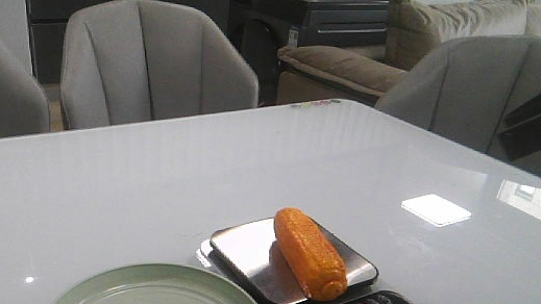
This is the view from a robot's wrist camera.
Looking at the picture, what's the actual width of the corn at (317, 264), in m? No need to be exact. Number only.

0.04

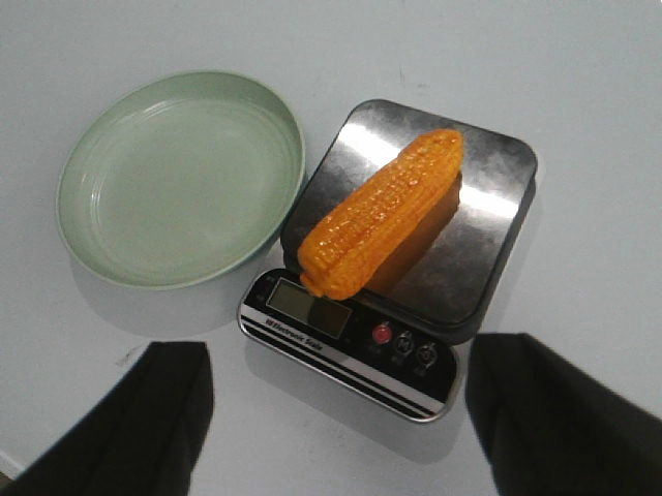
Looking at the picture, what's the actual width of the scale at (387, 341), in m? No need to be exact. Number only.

0.14

